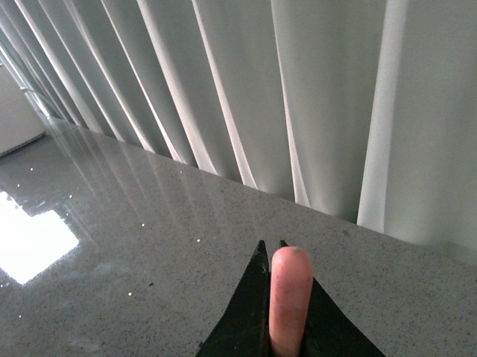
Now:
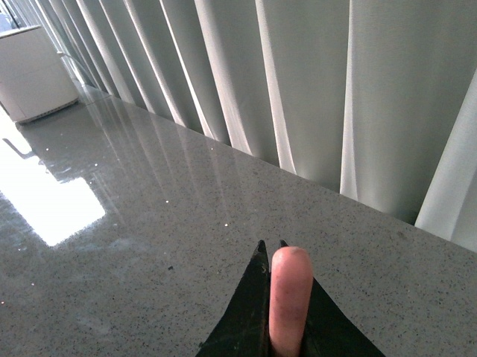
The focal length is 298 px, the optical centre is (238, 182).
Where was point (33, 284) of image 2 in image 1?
[20, 316]
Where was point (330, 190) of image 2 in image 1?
[287, 200]
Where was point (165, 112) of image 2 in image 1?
[134, 140]
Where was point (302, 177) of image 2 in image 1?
[263, 191]
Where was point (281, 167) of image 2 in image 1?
[244, 184]
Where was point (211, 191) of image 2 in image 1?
[182, 211]
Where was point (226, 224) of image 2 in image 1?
[198, 240]
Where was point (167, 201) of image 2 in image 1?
[143, 225]
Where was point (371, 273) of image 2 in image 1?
[322, 267]
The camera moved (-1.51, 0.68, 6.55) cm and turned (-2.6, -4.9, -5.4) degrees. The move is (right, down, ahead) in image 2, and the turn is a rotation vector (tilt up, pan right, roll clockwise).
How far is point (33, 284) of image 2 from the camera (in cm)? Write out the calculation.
In image 1: (20, 316)
Lens distortion: small
With the camera's turn undone = (20, 316) rotated by (2.6, 4.9, 5.4) degrees = (50, 275)
Shift in x = 50 − 33 = 17 px
Pixels from centre = 50 − 238 = -188 px
Depth = (focal length × move right − pixels from centre × move ahead) / shift = (298 × (-1.51) − (-188) × 6.55) / 17 = (-449.98 − (-1231.4)) / 17 = 781.42 / 17 = 46.0 cm
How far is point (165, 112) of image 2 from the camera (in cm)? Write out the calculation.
In image 1: (134, 140)
Lens distortion: small
With the camera's turn undone = (134, 140) rotated by (2.6, 4.9, 5.4) degrees = (166, 119)
Shift in y = 119 − 112 = 7 px, too small to triangulate
Estimated depth ≈ 88.6 cm
